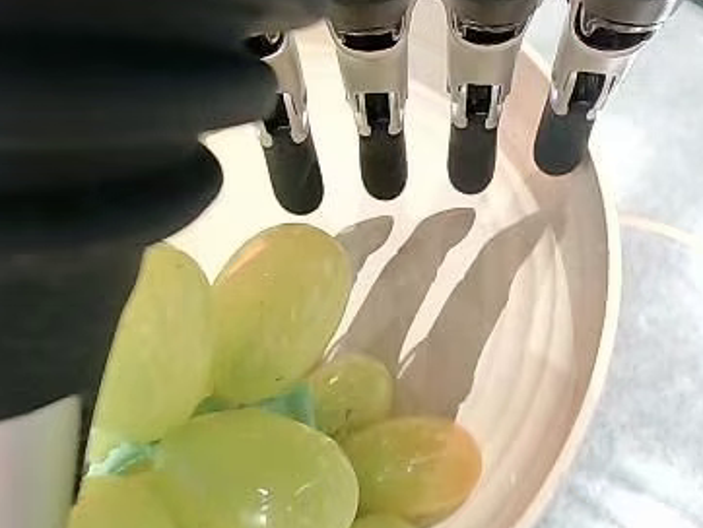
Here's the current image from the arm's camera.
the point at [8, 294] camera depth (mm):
54
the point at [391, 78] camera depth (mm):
160
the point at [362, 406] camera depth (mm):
155
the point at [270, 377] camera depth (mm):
130
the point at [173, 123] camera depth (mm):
58
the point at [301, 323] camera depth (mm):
136
